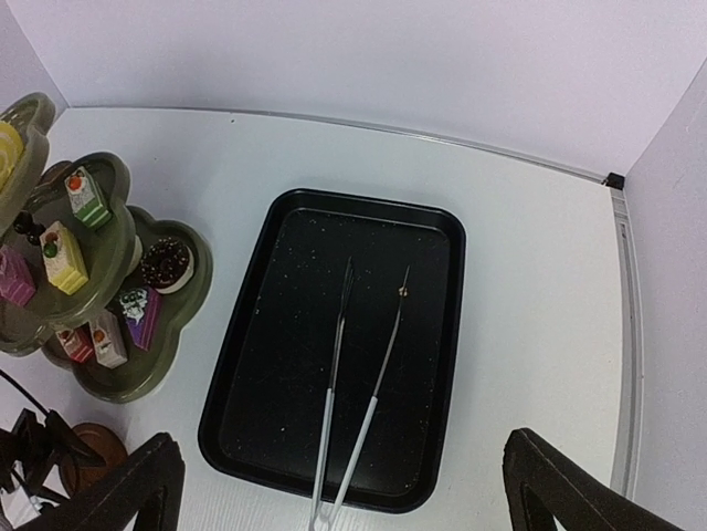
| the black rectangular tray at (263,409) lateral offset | 83 millimeters left |
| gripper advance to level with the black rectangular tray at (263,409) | 208 millimeters |
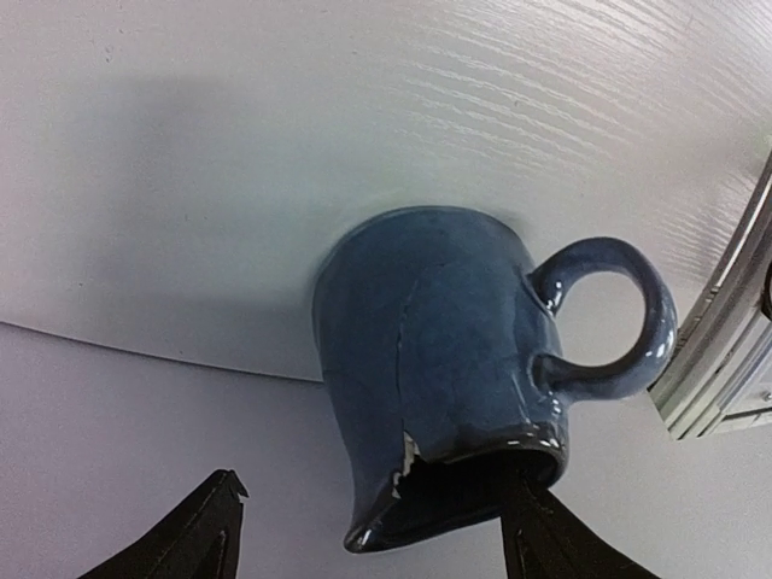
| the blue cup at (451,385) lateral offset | 20 millimeters right |
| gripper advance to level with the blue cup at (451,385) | 18 millimeters |
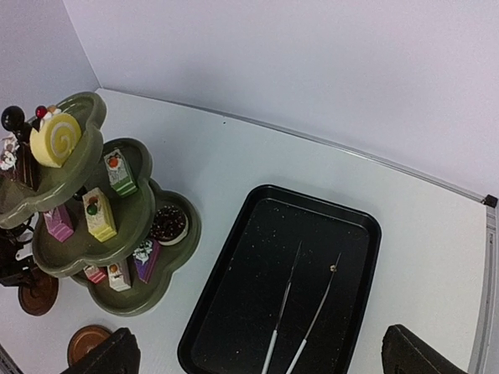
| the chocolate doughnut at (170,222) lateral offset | 151 millimeters left |
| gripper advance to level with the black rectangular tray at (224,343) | 200 millimeters |
